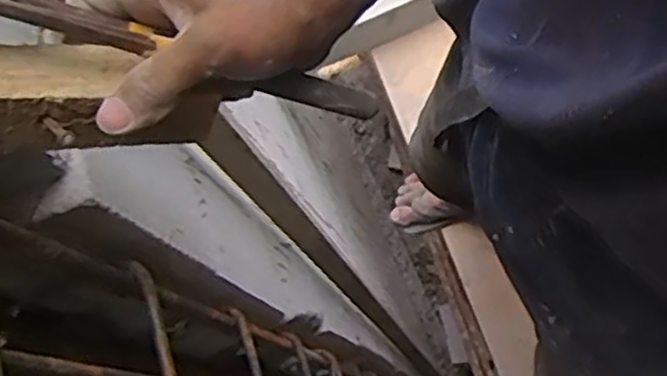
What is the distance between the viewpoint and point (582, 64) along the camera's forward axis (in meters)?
0.274

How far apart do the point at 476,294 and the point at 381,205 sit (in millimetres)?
1677

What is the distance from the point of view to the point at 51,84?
341 mm

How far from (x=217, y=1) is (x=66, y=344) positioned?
363mm

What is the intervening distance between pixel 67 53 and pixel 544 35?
0.210 metres

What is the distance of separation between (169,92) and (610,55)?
7.33 inches

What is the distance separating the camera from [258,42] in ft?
1.110

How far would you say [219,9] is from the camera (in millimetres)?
337

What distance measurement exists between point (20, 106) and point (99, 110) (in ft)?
0.094

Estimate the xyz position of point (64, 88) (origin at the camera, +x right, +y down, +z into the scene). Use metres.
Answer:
(-0.109, -0.044, 0.342)

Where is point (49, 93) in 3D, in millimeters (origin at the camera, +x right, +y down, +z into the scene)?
(-114, -41, 338)

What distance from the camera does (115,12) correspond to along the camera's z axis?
0.365 m

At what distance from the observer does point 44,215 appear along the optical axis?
0.463 m

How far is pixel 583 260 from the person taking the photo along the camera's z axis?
36.3cm

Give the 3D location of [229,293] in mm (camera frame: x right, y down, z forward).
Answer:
(-84, 90, 698)

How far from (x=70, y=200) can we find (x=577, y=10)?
31.2cm

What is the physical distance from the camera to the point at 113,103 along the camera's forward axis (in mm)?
343

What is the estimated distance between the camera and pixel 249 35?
1.103 feet
